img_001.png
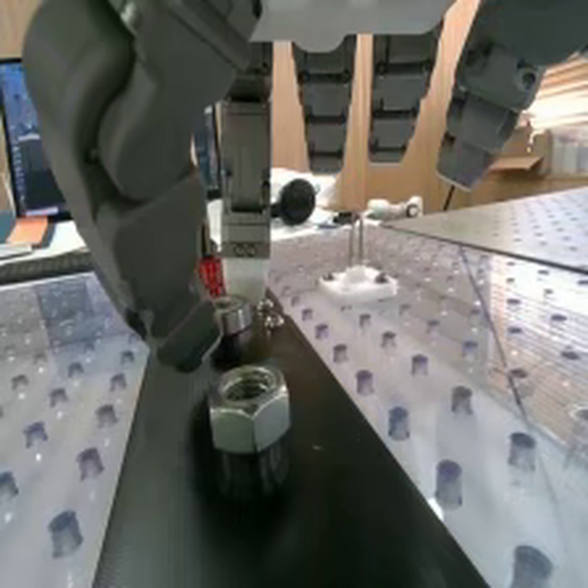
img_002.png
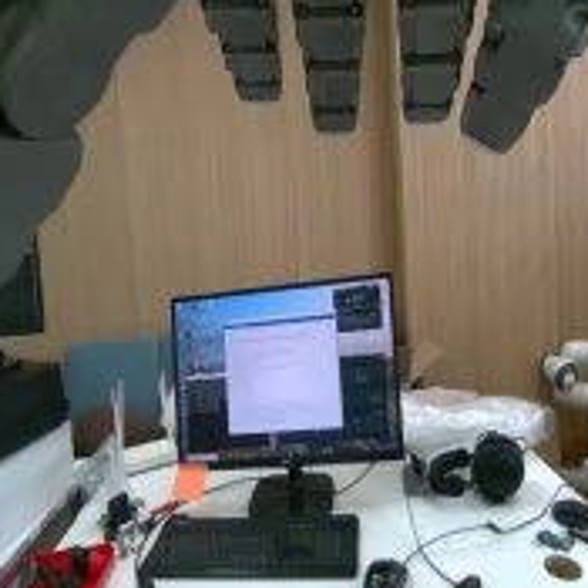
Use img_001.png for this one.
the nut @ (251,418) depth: 80 millimetres.
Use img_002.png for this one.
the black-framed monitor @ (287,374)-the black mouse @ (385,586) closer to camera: The black mouse.
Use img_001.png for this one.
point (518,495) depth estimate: 86 millimetres.
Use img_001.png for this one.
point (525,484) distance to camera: 88 millimetres.
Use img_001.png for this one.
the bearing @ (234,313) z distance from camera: 145 millimetres.
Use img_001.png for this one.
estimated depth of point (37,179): 936 millimetres.
